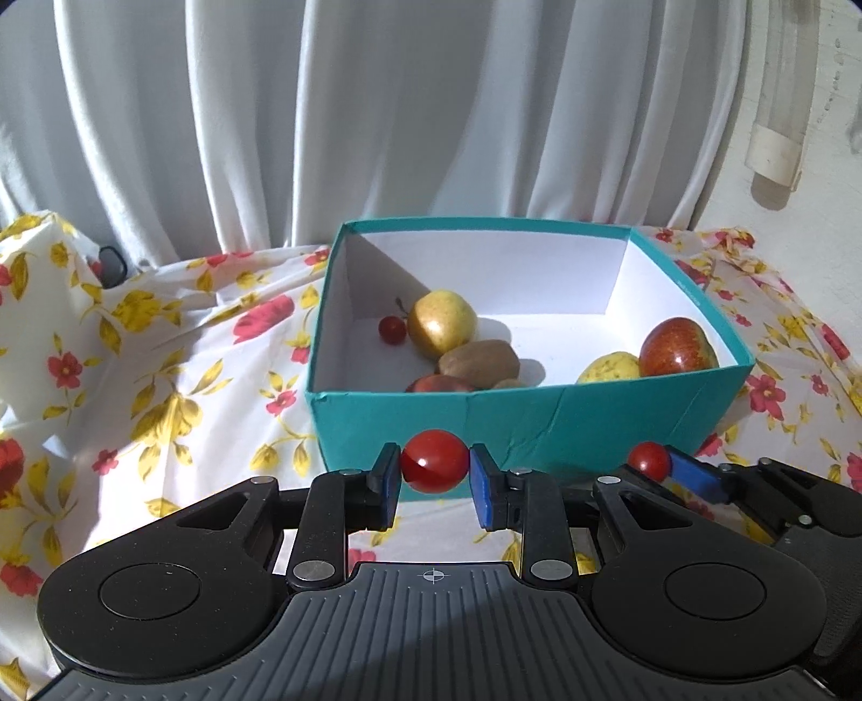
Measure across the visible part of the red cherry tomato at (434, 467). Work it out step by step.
Physical span ≈ 2.2 cm
Endpoints: (433, 493), (437, 429)
Span in the image = sqrt((437 - 433)^2 + (493 - 429)^2) = 64 px
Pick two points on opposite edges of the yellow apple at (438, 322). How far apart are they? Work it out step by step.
Physical span ≈ 5.6 cm
Endpoints: (411, 338), (470, 305)
Span in the image = sqrt((470 - 411)^2 + (338 - 305)^2) = 68 px
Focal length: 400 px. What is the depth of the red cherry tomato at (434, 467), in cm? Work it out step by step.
Depth = focal length * physical span / span in the image = 400 * 2.2 / 64 = 13.8 cm
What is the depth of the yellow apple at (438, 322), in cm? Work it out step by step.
Depth = focal length * physical span / span in the image = 400 * 5.6 / 68 = 32.9 cm
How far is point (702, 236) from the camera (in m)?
0.569
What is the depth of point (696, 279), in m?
0.496
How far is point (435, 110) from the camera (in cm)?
43.5
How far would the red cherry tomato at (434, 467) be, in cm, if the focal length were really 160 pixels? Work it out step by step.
Depth = focal length * physical span / span in the image = 160 * 2.2 / 64 = 5.5 cm
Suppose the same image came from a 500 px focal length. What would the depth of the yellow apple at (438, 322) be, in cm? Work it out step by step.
Depth = focal length * physical span / span in the image = 500 * 5.6 / 68 = 41.2 cm
